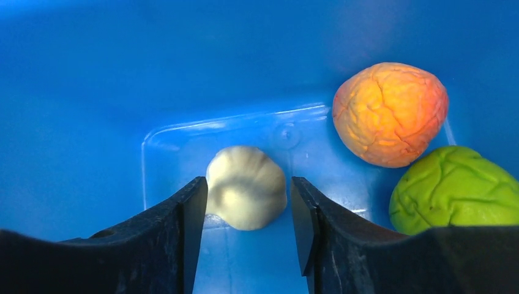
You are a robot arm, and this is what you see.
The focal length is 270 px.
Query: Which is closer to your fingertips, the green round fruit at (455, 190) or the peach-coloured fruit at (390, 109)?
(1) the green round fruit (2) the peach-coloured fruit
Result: (2)
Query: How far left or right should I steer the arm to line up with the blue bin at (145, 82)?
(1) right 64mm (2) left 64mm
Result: (2)
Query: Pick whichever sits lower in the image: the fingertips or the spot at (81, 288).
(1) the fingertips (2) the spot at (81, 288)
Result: (2)
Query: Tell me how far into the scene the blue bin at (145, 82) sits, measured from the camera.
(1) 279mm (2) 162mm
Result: (2)
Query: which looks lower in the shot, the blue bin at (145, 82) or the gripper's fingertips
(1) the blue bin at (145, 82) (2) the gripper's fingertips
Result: (2)
